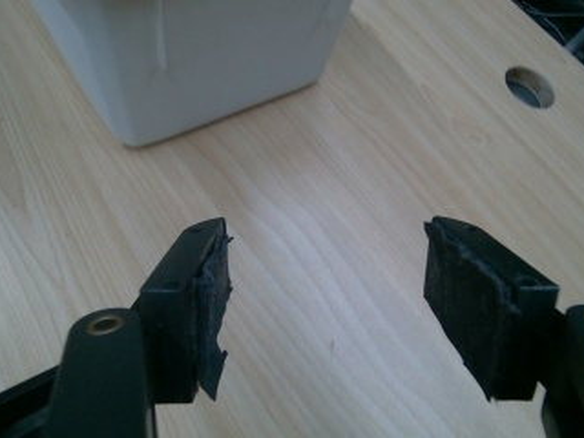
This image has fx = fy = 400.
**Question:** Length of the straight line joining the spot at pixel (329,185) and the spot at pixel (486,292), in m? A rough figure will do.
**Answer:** approx. 0.19 m

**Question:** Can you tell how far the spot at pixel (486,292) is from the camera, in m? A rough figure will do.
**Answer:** approx. 0.08 m

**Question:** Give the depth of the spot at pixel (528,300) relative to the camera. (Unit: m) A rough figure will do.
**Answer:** approx. 0.07 m

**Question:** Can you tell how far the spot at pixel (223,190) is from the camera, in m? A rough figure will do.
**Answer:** approx. 0.25 m

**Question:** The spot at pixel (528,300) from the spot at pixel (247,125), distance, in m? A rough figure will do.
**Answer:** approx. 0.23 m

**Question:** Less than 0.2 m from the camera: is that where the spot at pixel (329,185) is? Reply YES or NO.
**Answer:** NO

